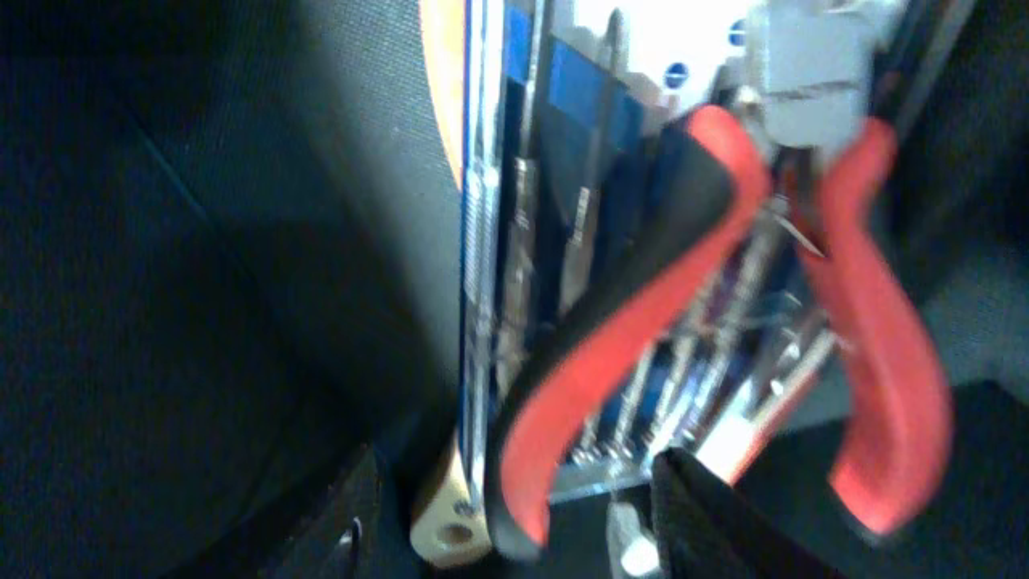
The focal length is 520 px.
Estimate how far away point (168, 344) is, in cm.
9.3
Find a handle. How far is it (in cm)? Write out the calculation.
Position in the image: (631, 306)
Edge pixels: (488, 526), (743, 131)
Size in pixels = sqrt((743 - 488)^2 + (526 - 131)^2) = 470 px
Physical size ≈ 7.1 cm
Depth = focal length * physical size / size in pixels = 520 * 7.1 / 470 = 7.9 cm
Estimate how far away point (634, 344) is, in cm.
7.4
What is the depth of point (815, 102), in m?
0.068
